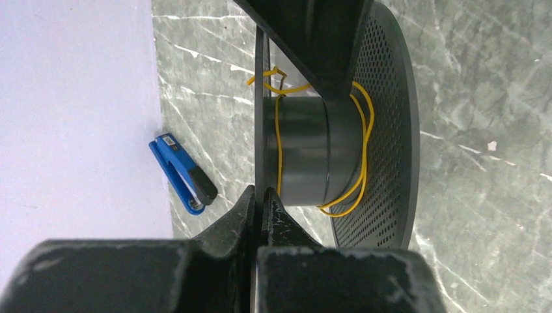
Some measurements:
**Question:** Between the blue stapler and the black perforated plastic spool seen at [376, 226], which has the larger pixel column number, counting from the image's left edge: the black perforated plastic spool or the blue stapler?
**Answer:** the black perforated plastic spool

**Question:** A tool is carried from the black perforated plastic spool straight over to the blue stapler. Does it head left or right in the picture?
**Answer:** left

